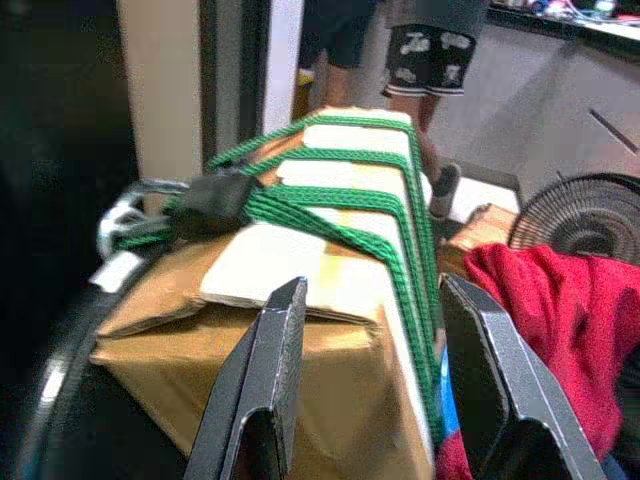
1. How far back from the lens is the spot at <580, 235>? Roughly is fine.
33 inches
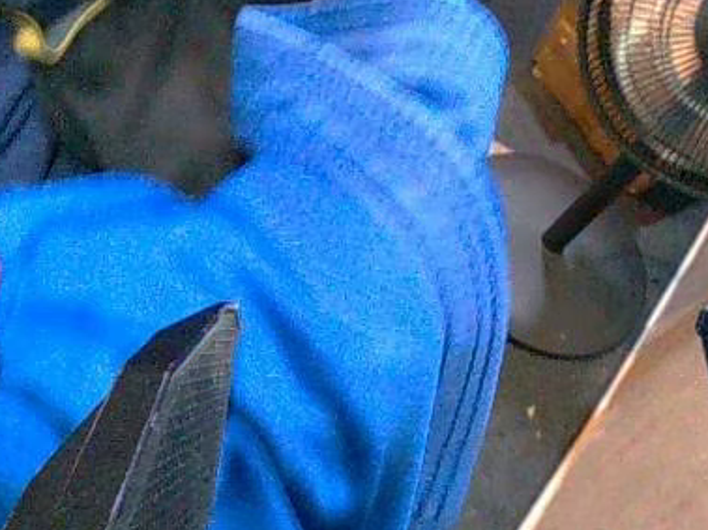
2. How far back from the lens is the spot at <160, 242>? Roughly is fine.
6 inches
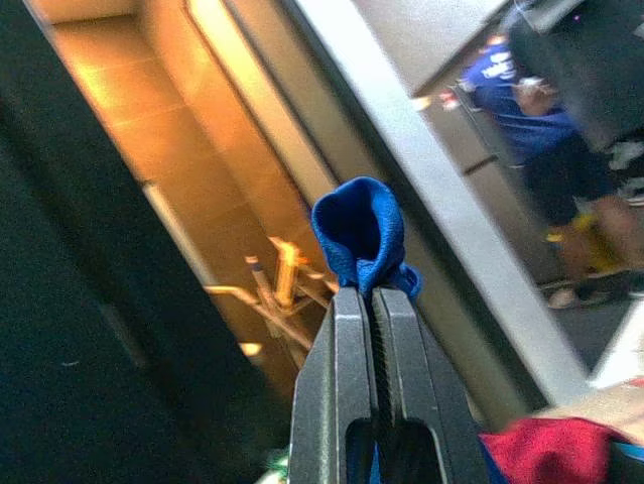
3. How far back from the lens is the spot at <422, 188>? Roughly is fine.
44 inches
